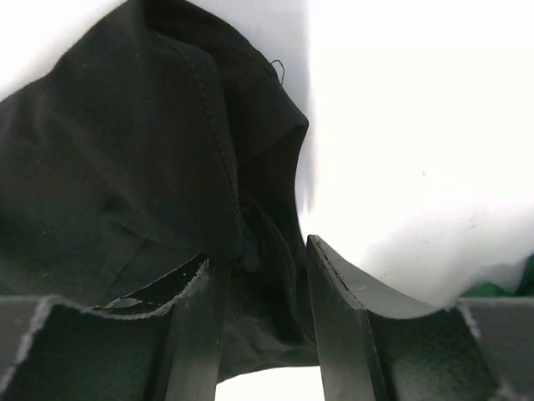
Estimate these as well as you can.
* **finger-to-black cloth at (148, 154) gap (centimetres):** 6.3
